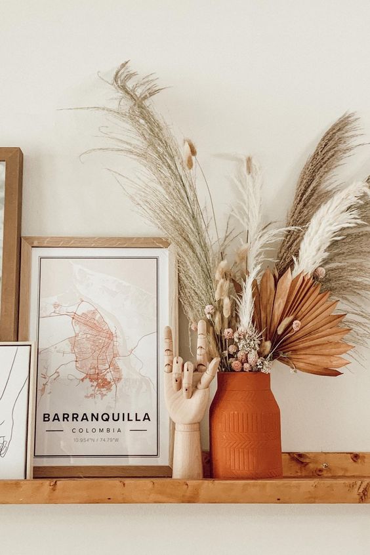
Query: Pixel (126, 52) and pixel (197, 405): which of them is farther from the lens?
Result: Pixel (126, 52).
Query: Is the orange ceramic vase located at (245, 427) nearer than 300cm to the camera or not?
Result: Yes.
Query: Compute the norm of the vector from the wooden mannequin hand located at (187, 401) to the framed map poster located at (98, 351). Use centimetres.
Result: Approximately 22cm.
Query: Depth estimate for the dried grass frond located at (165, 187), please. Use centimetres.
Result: Approximately 162cm.
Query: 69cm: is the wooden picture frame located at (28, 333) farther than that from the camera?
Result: Yes.
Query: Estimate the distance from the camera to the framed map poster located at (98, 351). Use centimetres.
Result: Approximately 163cm.
